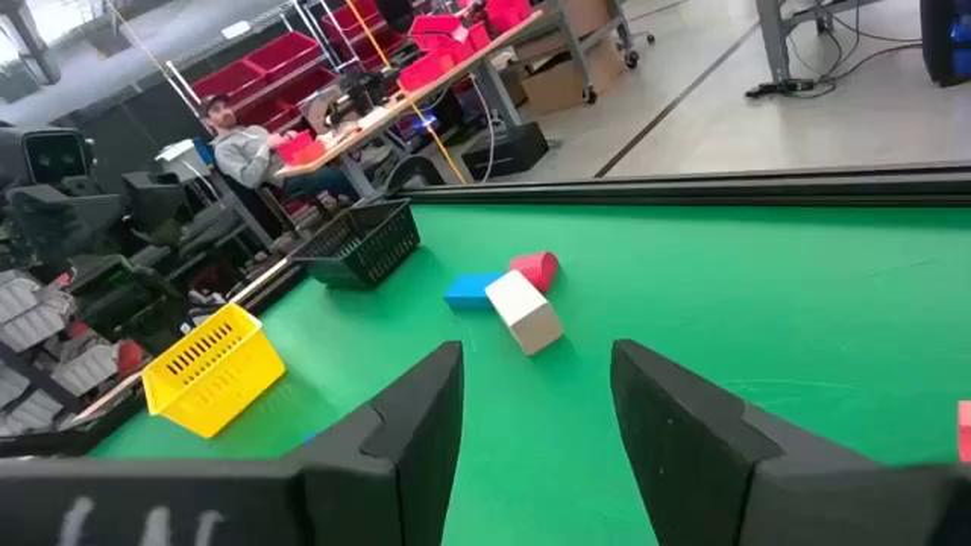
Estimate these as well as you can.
3D distance between the small blue wooden block seen at (466, 296) and the cube seen at (524, 310) (inches) = 4
camera depth of the cube seen at (524, 310) (inches) = 13
lens-to-small blue wooden block seen at (466, 296) distance (inches) = 16
